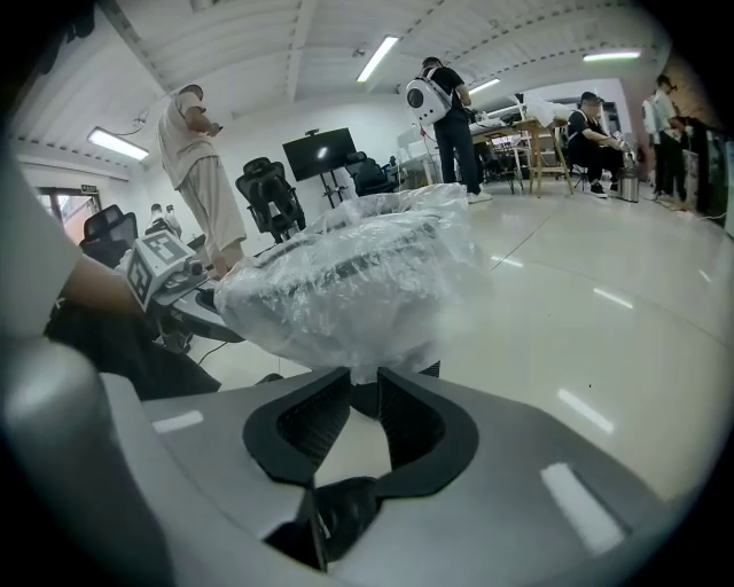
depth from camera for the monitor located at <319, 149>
245.1 cm

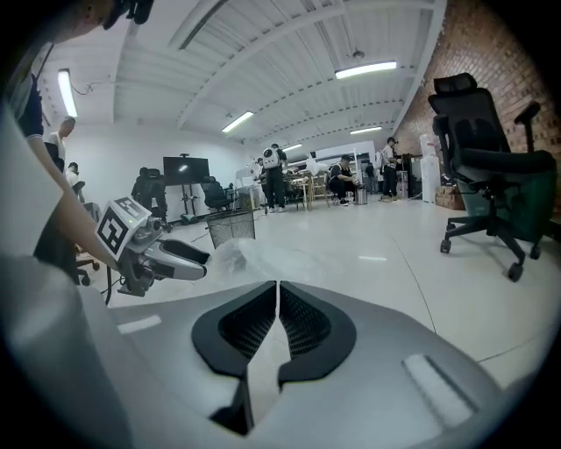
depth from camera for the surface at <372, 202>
256.1 cm

